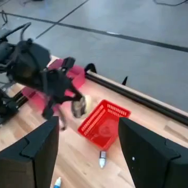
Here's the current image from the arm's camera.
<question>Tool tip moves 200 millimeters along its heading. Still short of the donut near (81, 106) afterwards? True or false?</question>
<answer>true</answer>
